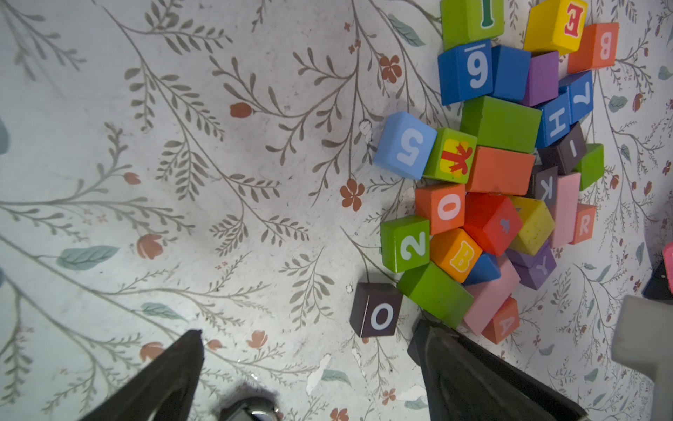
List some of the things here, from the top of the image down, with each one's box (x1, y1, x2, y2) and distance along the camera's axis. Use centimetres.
- green block: [440, 0, 504, 51], 13.8 cm
- yellow block: [524, 0, 588, 55], 15.9 cm
- blue block: [438, 40, 493, 105], 14.5 cm
- blue block: [491, 46, 531, 102], 15.5 cm
- purple block: [520, 51, 559, 107], 16.7 cm
- blue block: [559, 71, 593, 123], 17.9 cm
- blue block: [535, 93, 571, 149], 17.8 cm
- green block: [460, 96, 542, 153], 15.9 cm
- blue block: [373, 112, 437, 180], 14.0 cm
- green block: [574, 143, 605, 191], 20.1 cm
- orange block: [466, 146, 535, 195], 16.9 cm
- pink block: [549, 173, 581, 248], 20.0 cm
- orange block: [415, 183, 465, 235], 15.7 cm
- yellow block: [509, 196, 555, 256], 17.0 cm
- orange block: [430, 228, 482, 283], 16.3 cm
- blue block: [462, 252, 501, 287], 18.0 cm
- pink block: [463, 256, 520, 335], 19.0 cm
- green block: [397, 262, 474, 329], 16.9 cm
- orange block: [482, 295, 520, 345], 20.3 cm

